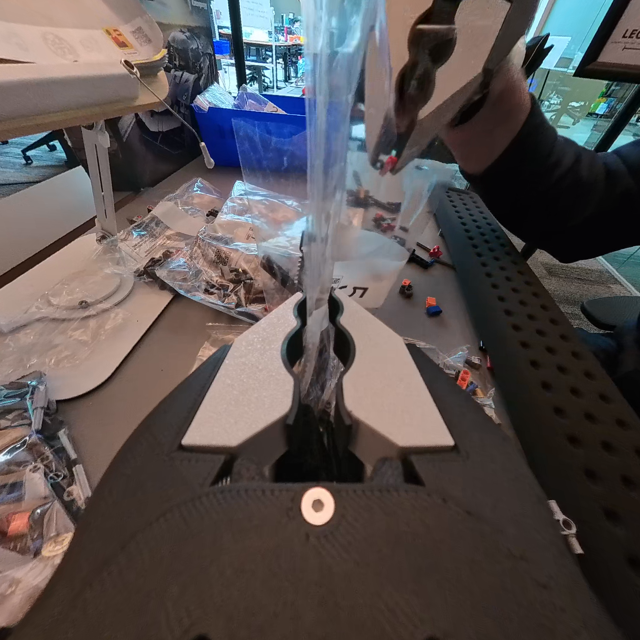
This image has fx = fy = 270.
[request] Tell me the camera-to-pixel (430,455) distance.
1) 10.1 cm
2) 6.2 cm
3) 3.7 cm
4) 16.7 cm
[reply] 2) 6.2 cm
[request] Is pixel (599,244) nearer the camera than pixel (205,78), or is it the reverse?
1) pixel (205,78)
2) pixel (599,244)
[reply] 2) pixel (599,244)
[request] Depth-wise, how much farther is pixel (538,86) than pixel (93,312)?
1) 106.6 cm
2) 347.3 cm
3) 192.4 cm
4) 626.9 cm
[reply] 2) 347.3 cm
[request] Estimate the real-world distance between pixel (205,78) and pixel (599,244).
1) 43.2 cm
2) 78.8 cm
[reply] 2) 78.8 cm
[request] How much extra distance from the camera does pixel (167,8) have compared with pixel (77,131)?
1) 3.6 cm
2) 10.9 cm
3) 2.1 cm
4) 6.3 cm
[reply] 4) 6.3 cm
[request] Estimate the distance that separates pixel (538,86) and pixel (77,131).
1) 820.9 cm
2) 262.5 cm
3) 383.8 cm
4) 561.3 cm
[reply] 4) 561.3 cm
